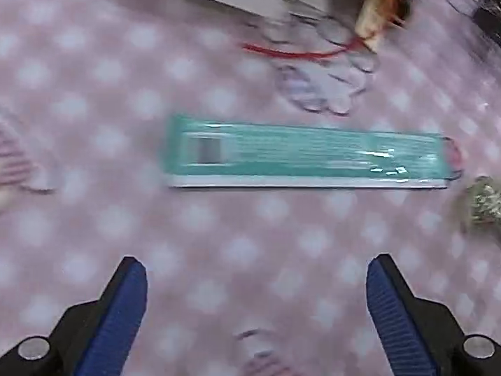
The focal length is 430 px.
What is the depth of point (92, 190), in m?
0.156
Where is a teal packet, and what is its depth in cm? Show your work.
Pixel: (304, 160)
Endpoints: (311, 127), (311, 188)
Size in the image = 188 − 127 = 61 px
Real size ≈ 2.8 cm
Depth = focal length × real size ÷ size in the image = 430 × 2.8 ÷ 61 = 19.7 cm
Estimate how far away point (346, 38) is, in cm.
21.6
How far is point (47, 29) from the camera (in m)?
0.168
